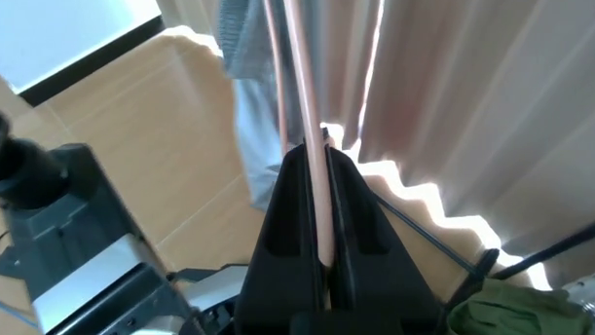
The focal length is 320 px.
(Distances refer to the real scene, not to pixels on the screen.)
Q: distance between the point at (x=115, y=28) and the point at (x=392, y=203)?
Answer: ~1.751 m
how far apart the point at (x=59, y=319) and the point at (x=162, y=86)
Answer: ~1.366 m
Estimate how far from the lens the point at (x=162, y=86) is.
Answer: ~1.545 m
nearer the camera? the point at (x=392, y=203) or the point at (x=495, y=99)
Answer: the point at (x=495, y=99)
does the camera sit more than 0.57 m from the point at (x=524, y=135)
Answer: yes
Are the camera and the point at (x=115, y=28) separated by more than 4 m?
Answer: no
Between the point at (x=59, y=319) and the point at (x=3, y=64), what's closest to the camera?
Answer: the point at (x=59, y=319)
